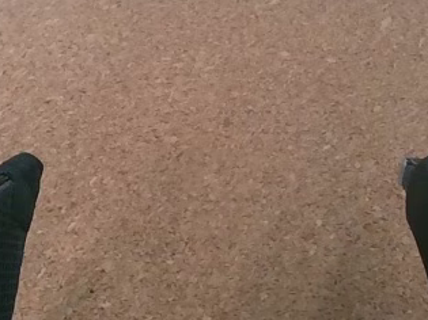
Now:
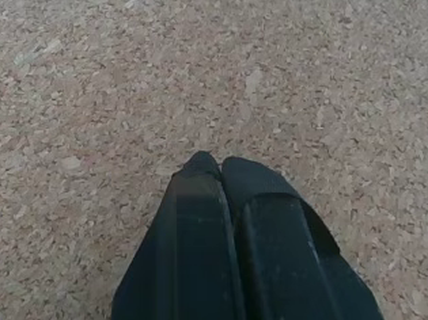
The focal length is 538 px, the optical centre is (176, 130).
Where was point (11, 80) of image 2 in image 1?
[253, 16]
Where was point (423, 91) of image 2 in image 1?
out of view
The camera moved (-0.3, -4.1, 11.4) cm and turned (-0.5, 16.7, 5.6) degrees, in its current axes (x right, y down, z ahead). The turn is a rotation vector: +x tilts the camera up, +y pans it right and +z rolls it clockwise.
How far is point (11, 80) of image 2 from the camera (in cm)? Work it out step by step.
Match in image 1: (253, 16)
Lens distortion: small
Without the rotation = (253, 16) rotated by (0.5, -16.7, -5.6) degrees = (83, 11)
Disparity in x = 83 − 11 = 72 px
Pixels from centre = 83 − 176 = -93 px
Depth = (focal length × move right − pixels from centre × move ahead) ÷ disparity = (538 × (-0.3) − (-93) × 11.4) ÷ 72 = (-161.4 − (-1060.2)) ÷ 72 = 898.8 ÷ 72 = 12.5 cm
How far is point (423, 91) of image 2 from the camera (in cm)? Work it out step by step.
Match in image 1: out of view, so can't triangulate
Estimated depth ≈ 12.5 cm
